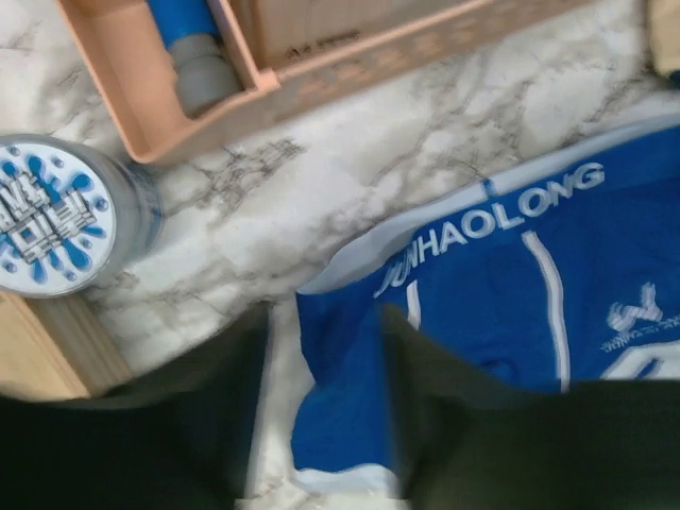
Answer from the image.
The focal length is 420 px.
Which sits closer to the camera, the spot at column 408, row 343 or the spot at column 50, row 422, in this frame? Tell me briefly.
Pretty sure it's the spot at column 50, row 422.
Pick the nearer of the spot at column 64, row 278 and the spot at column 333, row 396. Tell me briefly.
Going with the spot at column 64, row 278.
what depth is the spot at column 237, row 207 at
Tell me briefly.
I'd say 241 mm.
